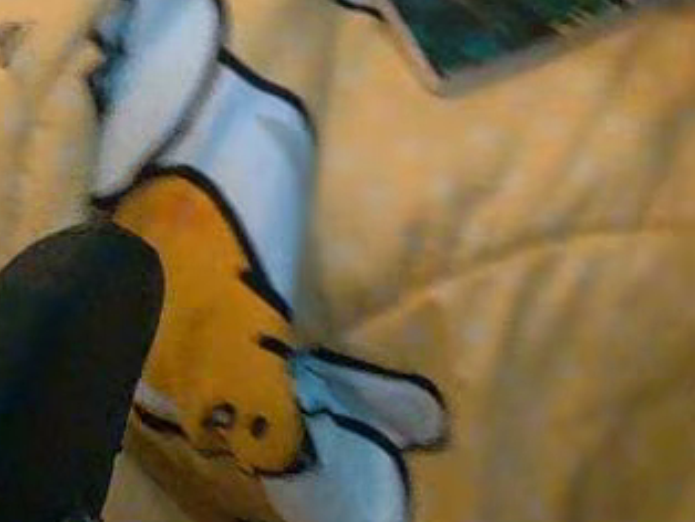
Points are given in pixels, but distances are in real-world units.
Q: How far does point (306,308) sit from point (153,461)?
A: 11.2cm.
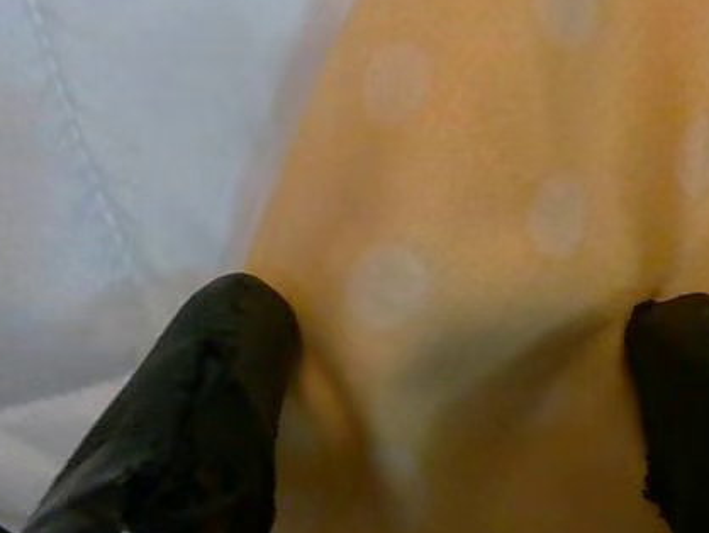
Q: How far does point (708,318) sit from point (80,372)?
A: 9.8cm.
